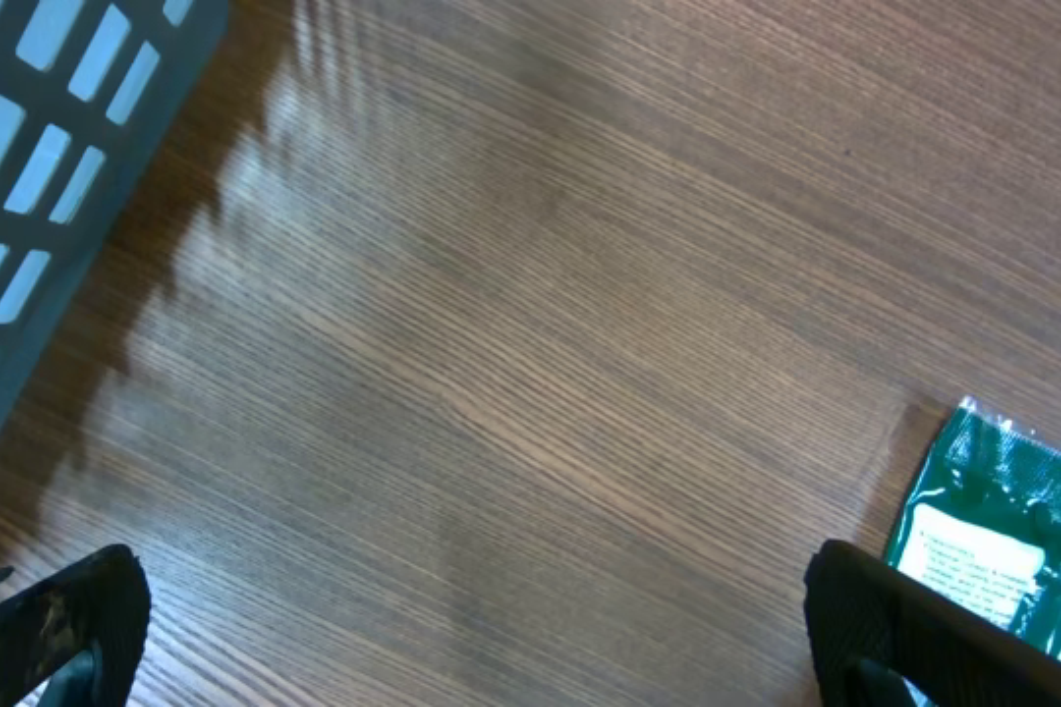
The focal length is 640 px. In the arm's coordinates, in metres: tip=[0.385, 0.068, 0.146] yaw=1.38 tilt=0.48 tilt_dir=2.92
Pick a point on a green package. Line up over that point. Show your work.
Green package: pixel (1001, 529)
Where the gripper would land: (471, 448)
Gap right in the image ≈ 0.211 m
Gap up in the image ≈ -0.031 m
Image right, in the arm's axes = (cos(yaw), sin(yaw)) = (cos(1.38), sin(1.38)) = (0.190, 0.982)
Image up, in the arm's axes = (-sin(yaw), cos(yaw)) = (-0.982, 0.190)
Move = gap right * image right + gap up * image up = 0.211 * (0.190, 0.982) + (-0.031) * (-0.982, 0.190) = (0.071, 0.201) m
New position = tip + move = (0.385, 0.068) + (0.071, 0.201) = (0.456, 0.269) m
Distance to move = sqrt(0.071^2 + 0.201^2) = 0.213 m
Already lined up (within 0.02 m)? 0.213 >= 0.02, so no
